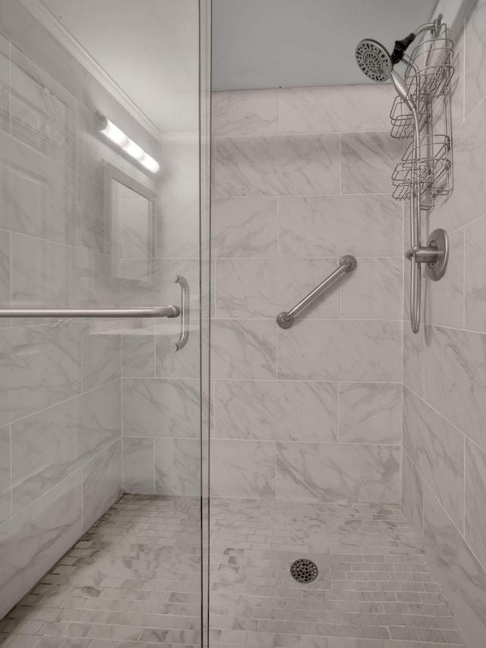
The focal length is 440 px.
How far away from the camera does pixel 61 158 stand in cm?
85

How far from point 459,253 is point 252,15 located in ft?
3.62

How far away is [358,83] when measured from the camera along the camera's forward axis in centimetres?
197

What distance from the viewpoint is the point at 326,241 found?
202 centimetres

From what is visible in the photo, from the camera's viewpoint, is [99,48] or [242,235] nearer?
[99,48]

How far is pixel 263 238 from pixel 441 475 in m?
1.23

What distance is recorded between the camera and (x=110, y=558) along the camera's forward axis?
0.89 meters

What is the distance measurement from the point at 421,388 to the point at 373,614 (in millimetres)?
783

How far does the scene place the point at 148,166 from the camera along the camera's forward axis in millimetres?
877

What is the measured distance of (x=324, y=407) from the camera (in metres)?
2.04

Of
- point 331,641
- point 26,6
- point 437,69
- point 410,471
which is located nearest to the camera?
point 26,6

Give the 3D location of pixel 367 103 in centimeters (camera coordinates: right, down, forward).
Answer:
(57, -100, 199)

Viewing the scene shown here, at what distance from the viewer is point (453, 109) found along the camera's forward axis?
1349 millimetres

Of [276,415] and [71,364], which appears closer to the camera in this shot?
[71,364]

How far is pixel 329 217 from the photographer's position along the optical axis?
2014mm

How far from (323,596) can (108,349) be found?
3.45 feet

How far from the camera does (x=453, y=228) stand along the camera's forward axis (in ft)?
4.44

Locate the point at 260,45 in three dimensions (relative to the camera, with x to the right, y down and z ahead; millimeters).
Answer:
(67, -1091, 1711)

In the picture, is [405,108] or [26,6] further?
[405,108]

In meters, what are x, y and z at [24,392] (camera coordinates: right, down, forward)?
(-0.44, 0.14, 0.87)

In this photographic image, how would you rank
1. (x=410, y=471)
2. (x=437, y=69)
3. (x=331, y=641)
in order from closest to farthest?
(x=331, y=641) < (x=437, y=69) < (x=410, y=471)

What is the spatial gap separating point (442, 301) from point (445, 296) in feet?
0.11

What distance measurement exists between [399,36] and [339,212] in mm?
700
